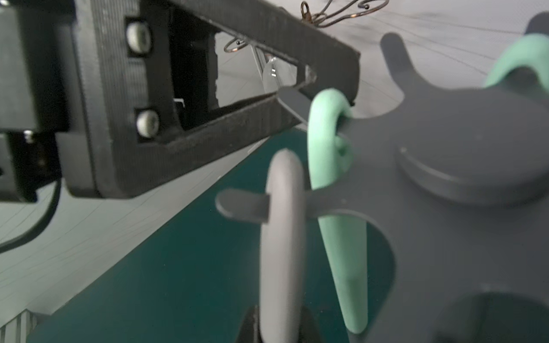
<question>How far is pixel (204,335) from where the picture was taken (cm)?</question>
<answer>47.7 cm</answer>
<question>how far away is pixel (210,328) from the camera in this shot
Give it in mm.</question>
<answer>482 mm</answer>
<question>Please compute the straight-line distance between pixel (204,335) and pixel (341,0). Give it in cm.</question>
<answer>56.7 cm</answer>
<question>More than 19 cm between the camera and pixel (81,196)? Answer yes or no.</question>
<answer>no</answer>
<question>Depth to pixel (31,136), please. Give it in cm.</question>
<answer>8.8 cm</answer>
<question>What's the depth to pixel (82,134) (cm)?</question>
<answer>8.4 cm</answer>
